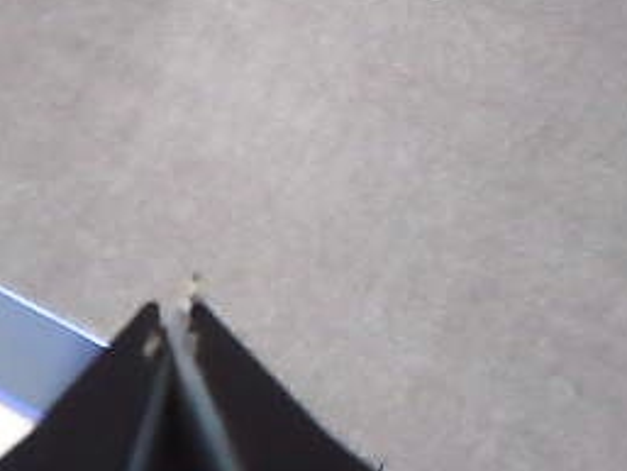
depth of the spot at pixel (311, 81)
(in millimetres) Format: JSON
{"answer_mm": 426}
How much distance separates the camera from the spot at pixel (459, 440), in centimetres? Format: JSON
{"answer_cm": 39.3}
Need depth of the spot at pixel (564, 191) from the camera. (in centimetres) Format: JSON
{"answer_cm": 39.5}
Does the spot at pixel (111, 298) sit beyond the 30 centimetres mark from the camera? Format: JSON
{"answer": true}
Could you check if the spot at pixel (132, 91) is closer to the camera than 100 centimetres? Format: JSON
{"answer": true}
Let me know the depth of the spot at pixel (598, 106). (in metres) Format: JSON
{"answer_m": 0.396}
